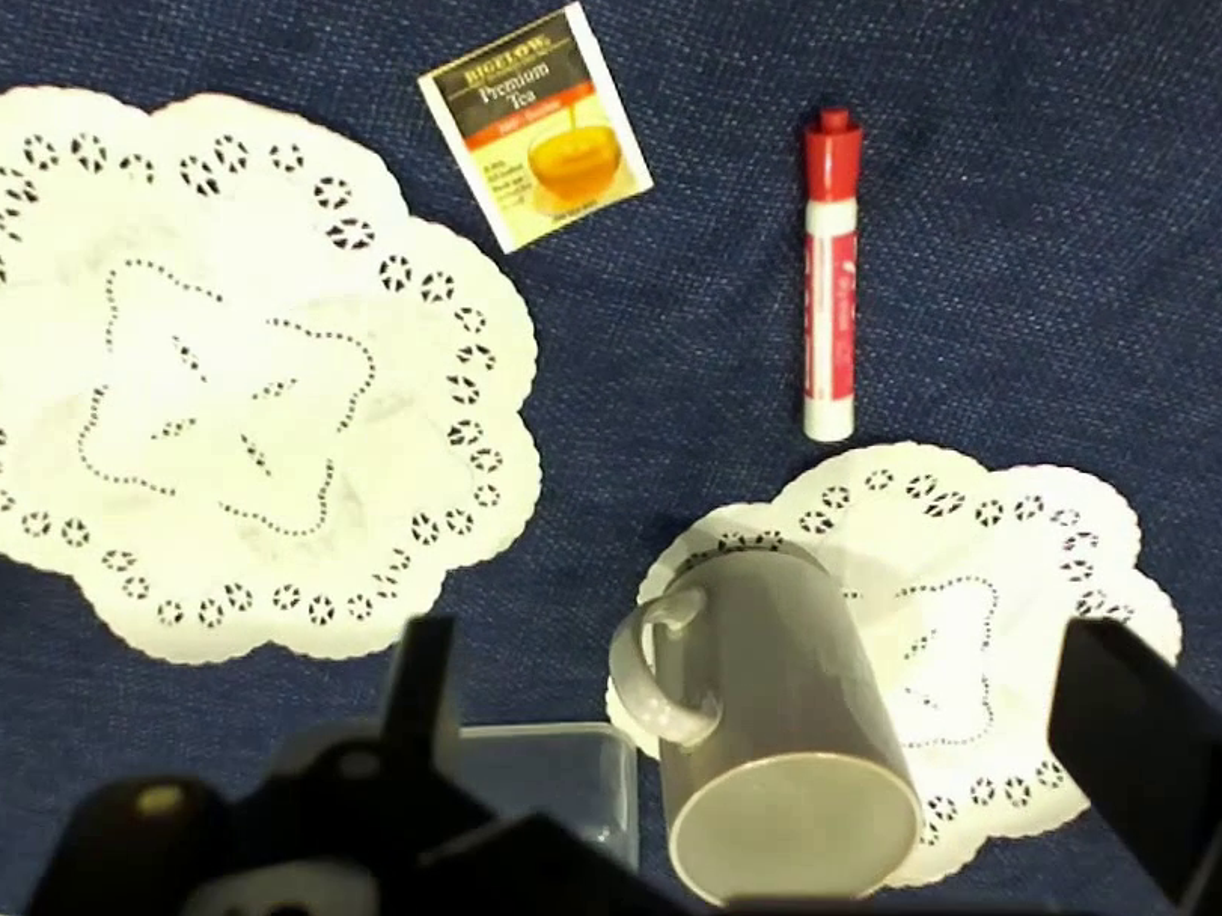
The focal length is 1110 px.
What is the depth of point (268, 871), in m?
0.111
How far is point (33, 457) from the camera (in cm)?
43.0
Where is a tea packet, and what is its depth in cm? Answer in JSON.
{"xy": [546, 127], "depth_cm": 35.7}
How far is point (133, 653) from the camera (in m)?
0.492
